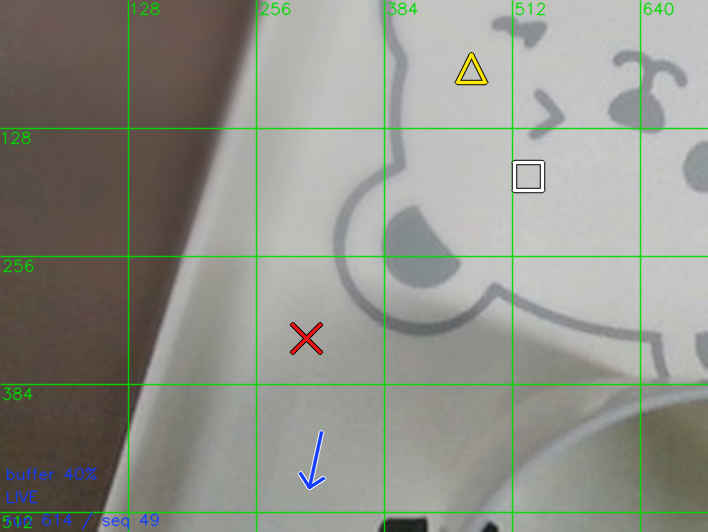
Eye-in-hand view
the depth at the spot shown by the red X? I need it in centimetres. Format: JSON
{"value_cm": 19.6}
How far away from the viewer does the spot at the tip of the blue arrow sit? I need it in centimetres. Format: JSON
{"value_cm": 19.7}
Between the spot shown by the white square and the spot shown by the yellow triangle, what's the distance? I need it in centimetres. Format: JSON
{"value_cm": 2.3}
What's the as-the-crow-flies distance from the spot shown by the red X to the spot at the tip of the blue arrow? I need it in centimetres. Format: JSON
{"value_cm": 2.7}
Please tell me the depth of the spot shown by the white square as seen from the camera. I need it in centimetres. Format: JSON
{"value_cm": 19.2}
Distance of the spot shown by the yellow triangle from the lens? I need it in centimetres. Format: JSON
{"value_cm": 19.1}
